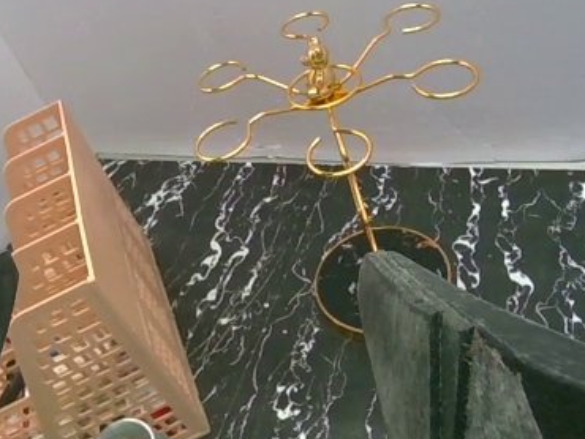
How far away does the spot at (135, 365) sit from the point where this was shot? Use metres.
Looks like 0.572 m.

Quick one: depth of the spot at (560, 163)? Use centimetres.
Somewhere near 81.4 cm.

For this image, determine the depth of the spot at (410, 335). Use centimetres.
It's roughly 12.0 cm from the lens.

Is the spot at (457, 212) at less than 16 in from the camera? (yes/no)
No.

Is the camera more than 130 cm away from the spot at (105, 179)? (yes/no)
No.

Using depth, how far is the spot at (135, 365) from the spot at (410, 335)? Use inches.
Roughly 19.5 in.

